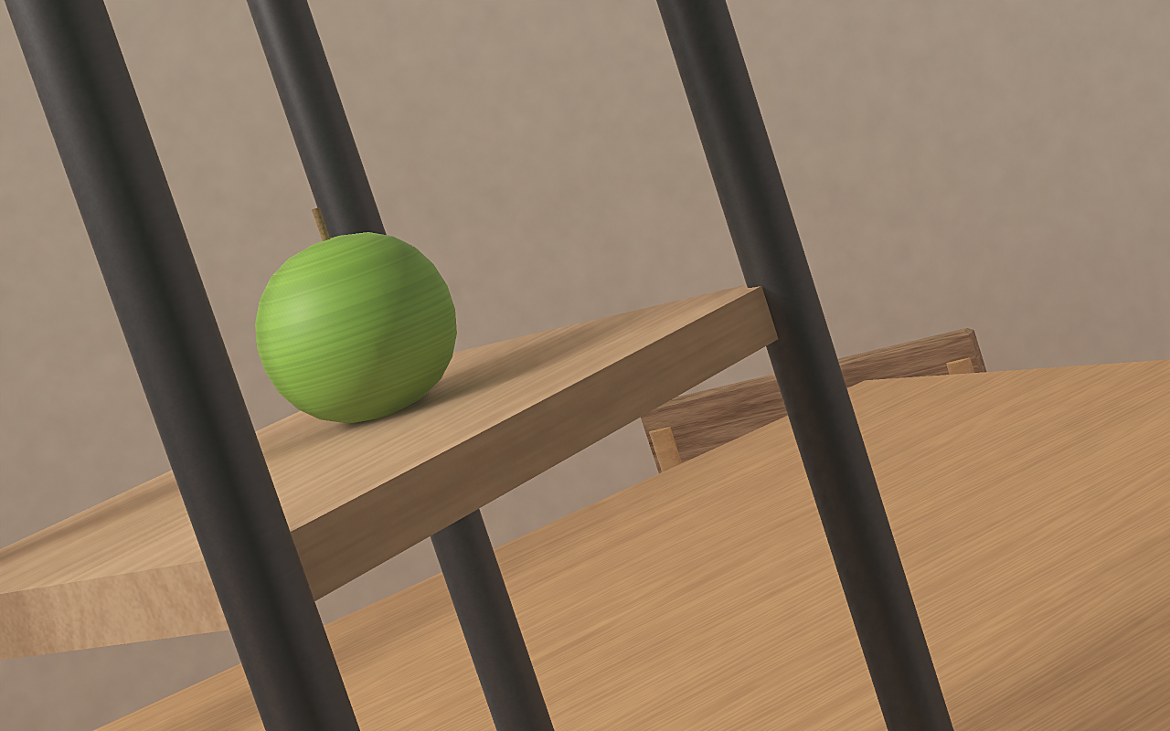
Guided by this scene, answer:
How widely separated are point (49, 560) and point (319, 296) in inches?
4.30

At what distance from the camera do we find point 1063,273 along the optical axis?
4347 millimetres

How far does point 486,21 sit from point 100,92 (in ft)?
11.609

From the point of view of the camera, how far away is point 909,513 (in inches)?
51.83

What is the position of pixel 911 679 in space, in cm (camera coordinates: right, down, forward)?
(10.5, 10.1, 69.2)

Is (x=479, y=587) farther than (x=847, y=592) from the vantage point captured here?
Yes

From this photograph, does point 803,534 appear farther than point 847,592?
Yes

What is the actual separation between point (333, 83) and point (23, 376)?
10.140 ft

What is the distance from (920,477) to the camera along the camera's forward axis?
4.588ft

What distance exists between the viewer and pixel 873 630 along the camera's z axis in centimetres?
69.2

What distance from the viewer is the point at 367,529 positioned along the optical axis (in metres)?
0.529

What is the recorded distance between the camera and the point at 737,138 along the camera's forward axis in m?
0.669

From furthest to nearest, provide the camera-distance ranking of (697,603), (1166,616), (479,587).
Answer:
(697,603), (1166,616), (479,587)

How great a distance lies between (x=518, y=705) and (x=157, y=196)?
36.3 centimetres

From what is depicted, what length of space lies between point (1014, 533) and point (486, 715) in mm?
308

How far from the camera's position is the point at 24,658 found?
375.0 cm

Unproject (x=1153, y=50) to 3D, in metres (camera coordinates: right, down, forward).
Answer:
(1.155, -0.640, 4.393)

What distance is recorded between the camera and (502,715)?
80.0 centimetres

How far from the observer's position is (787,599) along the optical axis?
121.4cm

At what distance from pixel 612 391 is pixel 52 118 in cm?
19.3

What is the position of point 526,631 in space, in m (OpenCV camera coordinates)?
(-0.036, 0.164, 1.334)

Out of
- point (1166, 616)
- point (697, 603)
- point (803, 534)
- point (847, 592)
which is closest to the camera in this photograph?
point (847, 592)

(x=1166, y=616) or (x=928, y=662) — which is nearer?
(x=928, y=662)
